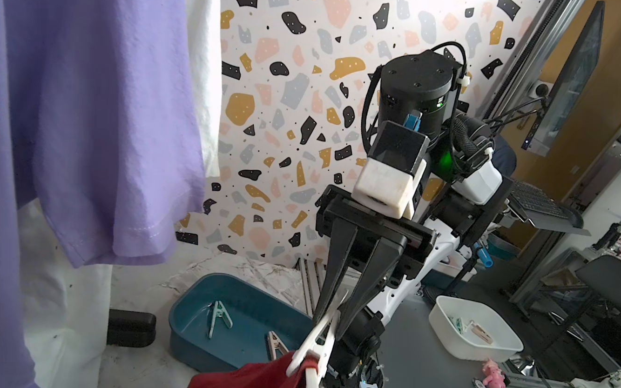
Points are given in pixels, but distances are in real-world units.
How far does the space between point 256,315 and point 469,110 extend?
0.649m

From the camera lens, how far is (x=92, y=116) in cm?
21.5

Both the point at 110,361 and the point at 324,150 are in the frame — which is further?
the point at 324,150

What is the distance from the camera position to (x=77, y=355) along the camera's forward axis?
39.6 cm

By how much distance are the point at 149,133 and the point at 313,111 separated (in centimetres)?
53.6

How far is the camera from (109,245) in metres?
0.245

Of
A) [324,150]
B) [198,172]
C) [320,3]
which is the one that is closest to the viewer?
[198,172]

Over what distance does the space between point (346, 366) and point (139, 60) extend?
0.524 metres

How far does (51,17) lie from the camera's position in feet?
0.641

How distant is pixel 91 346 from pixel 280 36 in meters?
0.580

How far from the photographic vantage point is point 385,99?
273mm

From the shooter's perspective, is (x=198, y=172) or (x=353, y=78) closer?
(x=198, y=172)

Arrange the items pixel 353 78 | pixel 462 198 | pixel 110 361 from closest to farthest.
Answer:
pixel 110 361 → pixel 462 198 → pixel 353 78

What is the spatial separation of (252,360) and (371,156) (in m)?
0.449

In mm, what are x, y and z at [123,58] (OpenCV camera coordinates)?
(-104, -70, 193)

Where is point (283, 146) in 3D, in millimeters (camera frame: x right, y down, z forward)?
(-59, -97, 738)

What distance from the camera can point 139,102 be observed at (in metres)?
0.201

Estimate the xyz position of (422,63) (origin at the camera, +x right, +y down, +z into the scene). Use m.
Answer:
(0.099, -0.105, 0.283)

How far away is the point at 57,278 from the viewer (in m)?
0.334

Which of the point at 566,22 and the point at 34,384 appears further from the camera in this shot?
the point at 566,22

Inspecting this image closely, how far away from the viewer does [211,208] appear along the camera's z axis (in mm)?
765

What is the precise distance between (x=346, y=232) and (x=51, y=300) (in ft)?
1.105

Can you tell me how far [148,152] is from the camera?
8.27 inches
